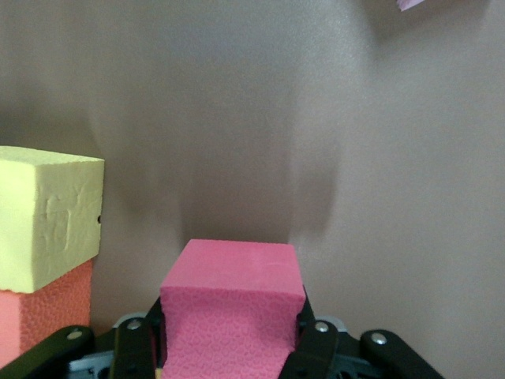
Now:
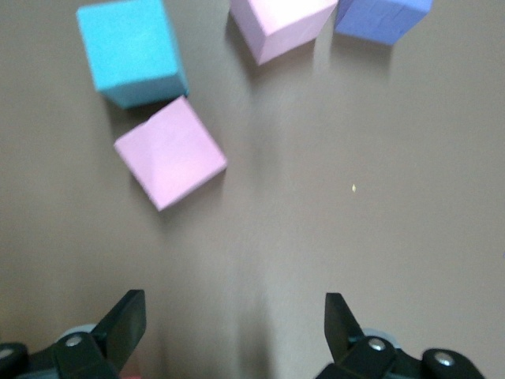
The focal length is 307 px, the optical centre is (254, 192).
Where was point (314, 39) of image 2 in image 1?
out of view
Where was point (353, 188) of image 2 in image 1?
out of view
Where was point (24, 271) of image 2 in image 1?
[150, 83]
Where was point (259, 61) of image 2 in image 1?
out of view
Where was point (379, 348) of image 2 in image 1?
on the gripper
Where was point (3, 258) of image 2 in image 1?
[124, 57]
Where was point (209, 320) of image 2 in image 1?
[408, 215]
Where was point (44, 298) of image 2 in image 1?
[172, 131]
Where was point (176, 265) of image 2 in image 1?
[379, 117]
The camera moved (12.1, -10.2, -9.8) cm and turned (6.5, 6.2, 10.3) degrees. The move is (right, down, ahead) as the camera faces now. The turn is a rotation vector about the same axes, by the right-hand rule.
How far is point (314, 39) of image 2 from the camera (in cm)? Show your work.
Same point in image 1: out of view, so can't triangulate
Estimated depth ≈ 29.0 cm
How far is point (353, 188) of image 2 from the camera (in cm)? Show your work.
Same point in image 1: out of view, so can't triangulate
Estimated depth ≈ 29.8 cm
